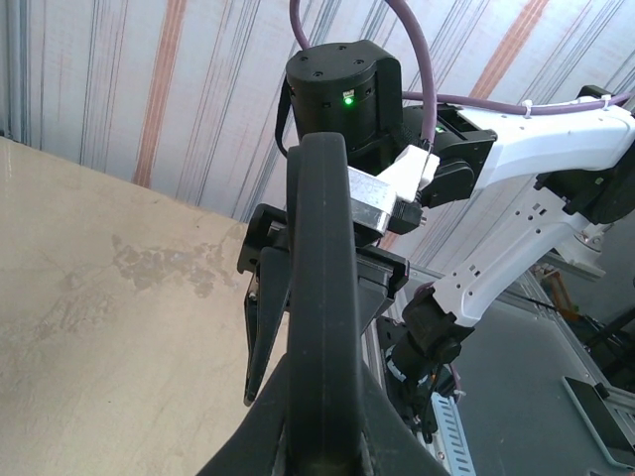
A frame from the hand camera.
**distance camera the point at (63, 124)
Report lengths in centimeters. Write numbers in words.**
seventy-one centimetres

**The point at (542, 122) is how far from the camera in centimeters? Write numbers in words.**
thirty-three centimetres

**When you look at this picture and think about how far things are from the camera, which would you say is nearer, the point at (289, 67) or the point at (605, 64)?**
the point at (289, 67)

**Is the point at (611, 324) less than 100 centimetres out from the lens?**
no

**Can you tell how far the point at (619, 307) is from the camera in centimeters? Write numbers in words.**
two hundred fifty-nine centimetres

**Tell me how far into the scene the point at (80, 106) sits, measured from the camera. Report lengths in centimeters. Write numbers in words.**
sixty-nine centimetres

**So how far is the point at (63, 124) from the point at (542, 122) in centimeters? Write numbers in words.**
seventy-seven centimetres

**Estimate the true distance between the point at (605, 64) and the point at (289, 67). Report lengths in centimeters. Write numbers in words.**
sixty-nine centimetres

